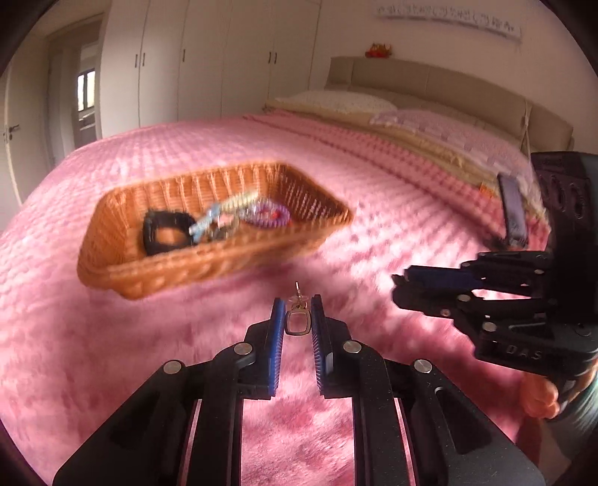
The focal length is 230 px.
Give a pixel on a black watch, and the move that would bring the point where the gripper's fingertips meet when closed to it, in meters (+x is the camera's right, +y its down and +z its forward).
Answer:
(166, 236), offset (-0.156, -0.048, 0.110)

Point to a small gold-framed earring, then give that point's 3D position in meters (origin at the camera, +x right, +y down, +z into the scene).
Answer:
(297,322), at (-0.001, 0.040, 0.118)

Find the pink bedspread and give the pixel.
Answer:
(112, 355)

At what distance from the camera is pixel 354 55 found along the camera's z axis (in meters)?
1.480

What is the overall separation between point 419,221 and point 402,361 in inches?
12.20

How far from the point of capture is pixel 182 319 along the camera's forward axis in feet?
0.586

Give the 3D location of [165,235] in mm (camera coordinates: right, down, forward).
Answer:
(-159, -14, 242)

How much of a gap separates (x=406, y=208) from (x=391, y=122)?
57.5 cm

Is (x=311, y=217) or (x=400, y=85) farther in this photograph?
(x=400, y=85)

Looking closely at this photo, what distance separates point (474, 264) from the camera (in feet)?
0.441

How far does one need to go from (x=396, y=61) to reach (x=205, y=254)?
1754 mm

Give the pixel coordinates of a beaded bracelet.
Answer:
(267, 215)

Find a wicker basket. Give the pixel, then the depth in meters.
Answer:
(123, 269), 0.138 meters

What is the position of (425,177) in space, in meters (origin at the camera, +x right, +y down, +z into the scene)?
(0.400, -0.220, 0.624)

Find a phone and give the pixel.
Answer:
(514,217)

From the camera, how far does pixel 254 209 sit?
0.281m

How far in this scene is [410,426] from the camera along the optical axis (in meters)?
0.049

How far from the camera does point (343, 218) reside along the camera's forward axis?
0.239 metres

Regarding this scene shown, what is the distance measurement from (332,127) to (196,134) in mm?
610

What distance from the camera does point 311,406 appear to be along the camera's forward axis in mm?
137

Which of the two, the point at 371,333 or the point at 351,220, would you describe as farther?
the point at 351,220

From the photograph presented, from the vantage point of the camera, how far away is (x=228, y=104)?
1.771 meters

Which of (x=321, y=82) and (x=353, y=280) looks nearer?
(x=353, y=280)
